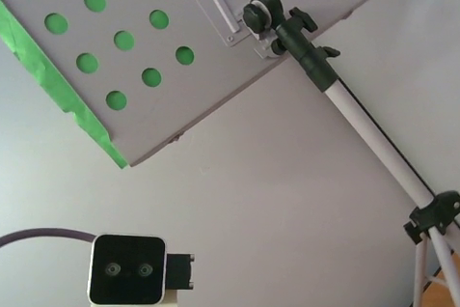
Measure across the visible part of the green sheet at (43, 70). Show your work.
Physical size ≈ 2.3 cm
Endpoints: (34, 78), (53, 63)
Size in pixels = √((53 − 34)² + (78 − 63)²) = 24 px
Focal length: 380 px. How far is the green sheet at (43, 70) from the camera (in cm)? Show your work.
Depth = focal length × physical size ÷ size in pixels = 380 × 2.3 ÷ 24 = 36.4 cm
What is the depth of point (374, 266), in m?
0.791
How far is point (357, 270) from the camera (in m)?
0.777
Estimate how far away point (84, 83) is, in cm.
36.6
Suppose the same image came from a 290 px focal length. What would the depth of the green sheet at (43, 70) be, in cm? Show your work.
Depth = focal length × physical size ÷ size in pixels = 290 × 2.3 ÷ 24 = 27.8 cm
